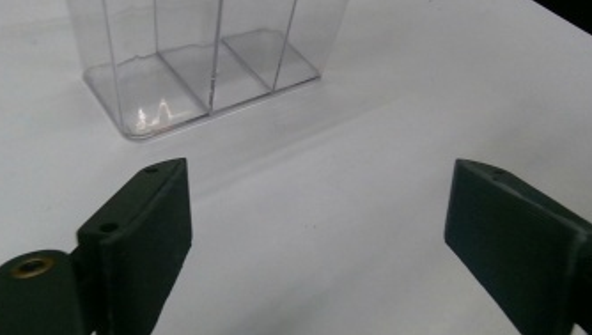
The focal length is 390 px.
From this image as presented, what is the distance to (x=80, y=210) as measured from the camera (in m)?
0.150

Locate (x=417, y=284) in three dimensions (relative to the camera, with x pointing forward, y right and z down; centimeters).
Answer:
(16.5, 5.2, 5.1)

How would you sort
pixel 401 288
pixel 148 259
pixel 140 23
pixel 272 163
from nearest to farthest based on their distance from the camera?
1. pixel 148 259
2. pixel 140 23
3. pixel 401 288
4. pixel 272 163

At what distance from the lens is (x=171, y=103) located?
6.98 inches

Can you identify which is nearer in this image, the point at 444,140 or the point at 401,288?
the point at 401,288

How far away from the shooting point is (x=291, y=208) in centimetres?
17.5

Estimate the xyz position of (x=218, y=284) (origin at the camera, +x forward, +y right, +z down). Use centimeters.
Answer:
(14.4, -2.9, 4.4)

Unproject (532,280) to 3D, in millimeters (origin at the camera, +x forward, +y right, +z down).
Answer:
(77, 48, 23)

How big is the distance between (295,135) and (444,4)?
266mm

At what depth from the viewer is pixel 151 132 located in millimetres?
184

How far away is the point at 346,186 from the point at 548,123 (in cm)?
18.7

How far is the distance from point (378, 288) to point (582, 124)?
0.791 ft

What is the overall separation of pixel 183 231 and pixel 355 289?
88mm

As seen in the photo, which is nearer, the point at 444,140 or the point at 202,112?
the point at 202,112

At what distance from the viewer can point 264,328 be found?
13.7 cm

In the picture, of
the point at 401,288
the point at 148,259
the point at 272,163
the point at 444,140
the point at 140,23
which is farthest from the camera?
the point at 444,140

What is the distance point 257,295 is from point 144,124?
3.70 inches

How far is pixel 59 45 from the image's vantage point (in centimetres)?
21.0

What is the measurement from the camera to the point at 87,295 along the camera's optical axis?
6.7 centimetres

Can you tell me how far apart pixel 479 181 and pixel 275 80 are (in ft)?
0.486

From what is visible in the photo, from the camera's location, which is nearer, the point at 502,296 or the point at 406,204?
the point at 502,296

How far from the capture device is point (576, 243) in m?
0.068

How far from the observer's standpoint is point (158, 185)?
8.6 centimetres
